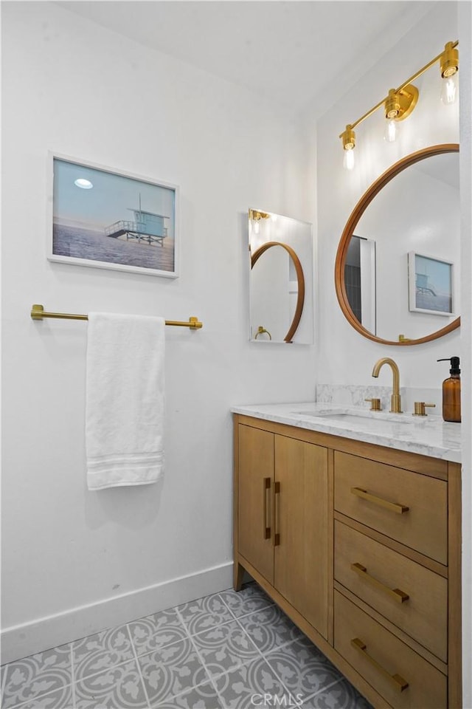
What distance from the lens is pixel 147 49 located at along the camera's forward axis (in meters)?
1.62

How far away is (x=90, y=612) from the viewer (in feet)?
4.66

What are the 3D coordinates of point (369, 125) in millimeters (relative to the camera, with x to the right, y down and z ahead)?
(616, -1054, 1729)

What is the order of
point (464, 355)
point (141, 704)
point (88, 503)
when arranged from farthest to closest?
1. point (88, 503)
2. point (141, 704)
3. point (464, 355)

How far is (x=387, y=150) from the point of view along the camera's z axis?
1.64 meters

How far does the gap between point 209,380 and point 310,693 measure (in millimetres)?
1132

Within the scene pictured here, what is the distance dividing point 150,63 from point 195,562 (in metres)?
2.18

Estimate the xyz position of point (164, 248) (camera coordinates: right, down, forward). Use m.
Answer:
(-0.31, -0.45, 1.61)

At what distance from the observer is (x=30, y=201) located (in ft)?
4.47

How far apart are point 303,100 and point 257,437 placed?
1726 millimetres

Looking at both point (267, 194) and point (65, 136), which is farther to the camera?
point (267, 194)

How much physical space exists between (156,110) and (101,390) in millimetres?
1222

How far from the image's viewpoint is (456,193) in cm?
136

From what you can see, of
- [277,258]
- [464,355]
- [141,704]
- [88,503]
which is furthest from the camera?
[277,258]

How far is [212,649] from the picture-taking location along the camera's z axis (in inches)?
52.2

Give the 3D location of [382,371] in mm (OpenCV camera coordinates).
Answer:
(647, 77, 1661)

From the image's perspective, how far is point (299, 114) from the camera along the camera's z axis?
2.02 m

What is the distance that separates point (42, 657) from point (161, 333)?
3.98ft

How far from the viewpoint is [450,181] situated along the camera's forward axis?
1.39 m

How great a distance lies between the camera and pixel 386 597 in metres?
0.94

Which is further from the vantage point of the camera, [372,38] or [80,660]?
[372,38]

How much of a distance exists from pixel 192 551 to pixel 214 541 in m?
0.11

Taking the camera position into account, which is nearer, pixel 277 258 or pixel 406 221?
pixel 406 221
